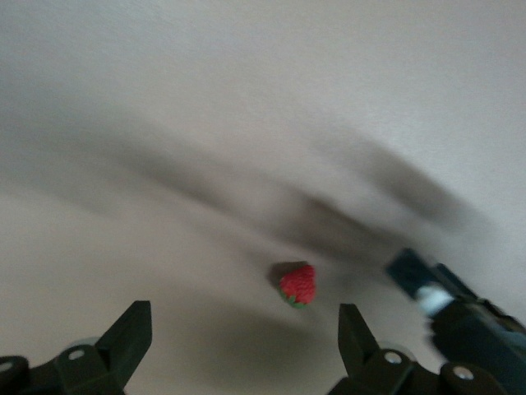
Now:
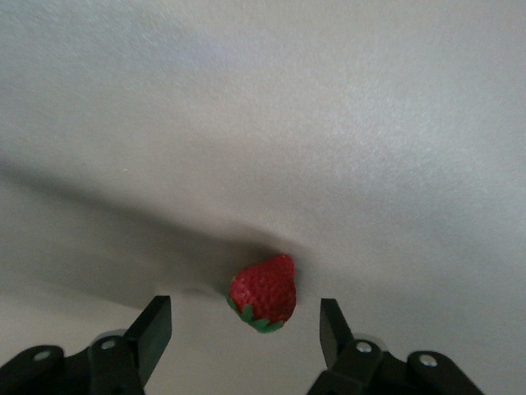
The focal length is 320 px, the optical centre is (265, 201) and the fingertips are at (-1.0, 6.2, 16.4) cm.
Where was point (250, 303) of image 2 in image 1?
[293, 294]
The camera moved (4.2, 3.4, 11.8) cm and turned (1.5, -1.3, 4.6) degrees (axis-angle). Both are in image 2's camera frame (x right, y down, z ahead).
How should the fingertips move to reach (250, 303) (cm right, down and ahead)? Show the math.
Same point in image 1: (293, 294)
Lens distortion: small
With the camera's turn undone = (293, 294) rotated by (-1.5, 1.3, -4.6) degrees = (308, 301)
Disparity in x = 308 - 250 = 58 px
Pixels from centre = 308 - 265 = 43 px
Depth = (focal length * move right - pixels from centre * move ahead) / disparity = (320 * 4.2 - 43 * 11.8) / 58 = (1344 - 507.4) / 58 = 836.6 / 58 = 14.4 cm
Right of the camera = (x - centre x) * depth / focal length = (250 - 265) * 14.4 / 320 = -0.7 cm
Down from the camera = (y - centre y) * depth / focal length = (303 - 201) * 14.4 / 320 = 4.6 cm
From the fingertips = (right, down, depth) - fingertips = (-0.7, 4.6, 14.4) - (-1.0, 6.2, 16.4) = (0.3, -1.6, -2.0) cm
Would closing now pinch that exact spot? maybe
